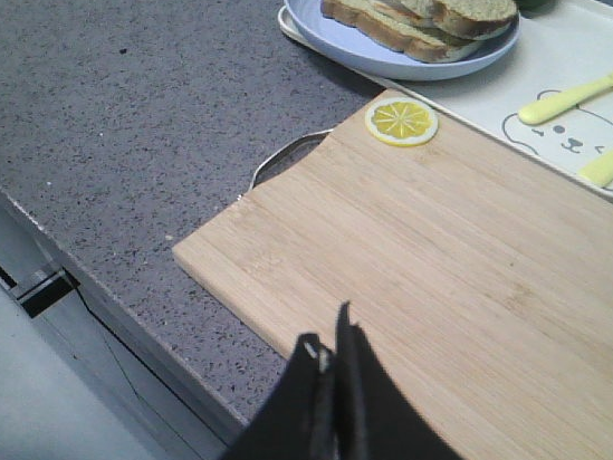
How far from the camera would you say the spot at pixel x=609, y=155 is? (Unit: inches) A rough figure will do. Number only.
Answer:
17
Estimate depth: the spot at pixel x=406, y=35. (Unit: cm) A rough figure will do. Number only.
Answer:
49
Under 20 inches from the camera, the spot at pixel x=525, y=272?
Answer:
Yes
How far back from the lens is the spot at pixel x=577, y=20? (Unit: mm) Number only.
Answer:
564
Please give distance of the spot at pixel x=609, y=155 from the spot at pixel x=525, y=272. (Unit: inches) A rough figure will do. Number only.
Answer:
6
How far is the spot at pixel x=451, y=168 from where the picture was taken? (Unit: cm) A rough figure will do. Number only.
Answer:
41
